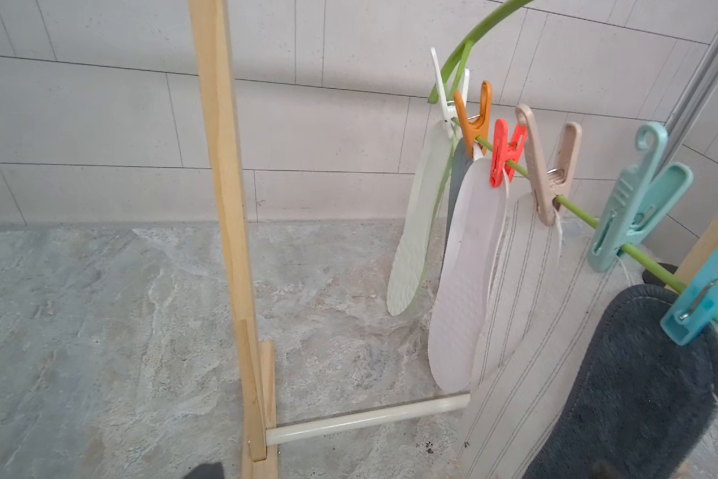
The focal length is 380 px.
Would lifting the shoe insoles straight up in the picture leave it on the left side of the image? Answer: no
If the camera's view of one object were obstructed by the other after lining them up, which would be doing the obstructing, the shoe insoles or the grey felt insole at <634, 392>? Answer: the grey felt insole
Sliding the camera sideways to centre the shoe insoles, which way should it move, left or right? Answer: right
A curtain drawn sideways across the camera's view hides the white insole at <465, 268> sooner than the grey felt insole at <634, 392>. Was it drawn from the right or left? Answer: left
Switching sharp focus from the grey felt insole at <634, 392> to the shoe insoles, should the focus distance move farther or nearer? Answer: farther
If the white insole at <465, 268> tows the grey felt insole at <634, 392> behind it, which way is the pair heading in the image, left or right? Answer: left
